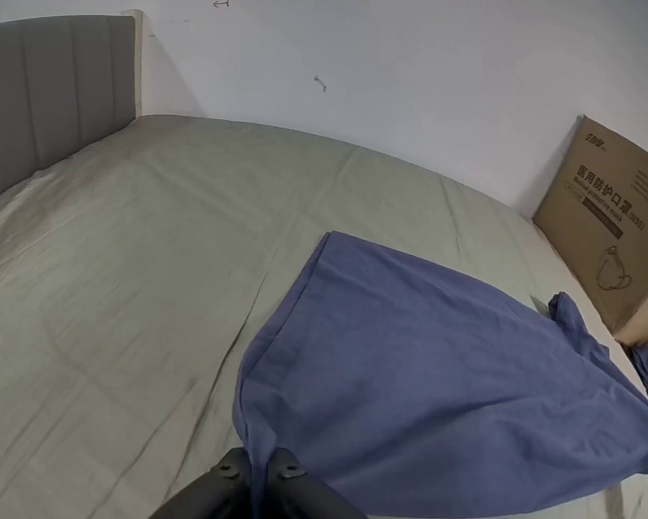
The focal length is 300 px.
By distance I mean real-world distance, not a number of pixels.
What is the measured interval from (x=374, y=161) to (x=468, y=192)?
1.138 ft

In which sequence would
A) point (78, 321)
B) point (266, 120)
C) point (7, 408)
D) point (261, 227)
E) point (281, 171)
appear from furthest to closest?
point (266, 120)
point (281, 171)
point (261, 227)
point (78, 321)
point (7, 408)

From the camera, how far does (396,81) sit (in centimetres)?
86.2

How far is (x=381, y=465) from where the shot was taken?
188mm

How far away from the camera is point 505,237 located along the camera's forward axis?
28.63 inches

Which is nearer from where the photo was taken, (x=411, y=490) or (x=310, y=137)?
(x=411, y=490)

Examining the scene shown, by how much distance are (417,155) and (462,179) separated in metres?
0.194

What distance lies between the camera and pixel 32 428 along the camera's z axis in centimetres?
12.6

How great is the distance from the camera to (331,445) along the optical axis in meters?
0.191

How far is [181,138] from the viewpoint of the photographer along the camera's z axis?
0.673 meters

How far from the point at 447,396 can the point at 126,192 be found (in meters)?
0.516

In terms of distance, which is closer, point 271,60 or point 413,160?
point 271,60

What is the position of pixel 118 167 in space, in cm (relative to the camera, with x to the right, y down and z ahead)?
(-37.9, -19.7, 48.2)

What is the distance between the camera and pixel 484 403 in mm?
262

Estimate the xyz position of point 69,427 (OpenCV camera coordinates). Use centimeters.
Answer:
(-18.3, 11.7, 14.2)

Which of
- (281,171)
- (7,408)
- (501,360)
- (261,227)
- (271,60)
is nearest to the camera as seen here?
(7,408)

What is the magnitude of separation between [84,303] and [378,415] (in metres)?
0.295

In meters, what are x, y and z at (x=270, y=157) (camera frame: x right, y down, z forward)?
(-0.110, -0.230, 0.658)

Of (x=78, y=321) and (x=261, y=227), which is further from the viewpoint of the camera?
(x=261, y=227)

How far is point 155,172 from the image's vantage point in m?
0.485

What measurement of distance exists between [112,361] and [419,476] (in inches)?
10.58

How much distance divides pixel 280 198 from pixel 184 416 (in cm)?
38.2

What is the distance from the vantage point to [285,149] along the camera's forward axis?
73.5cm
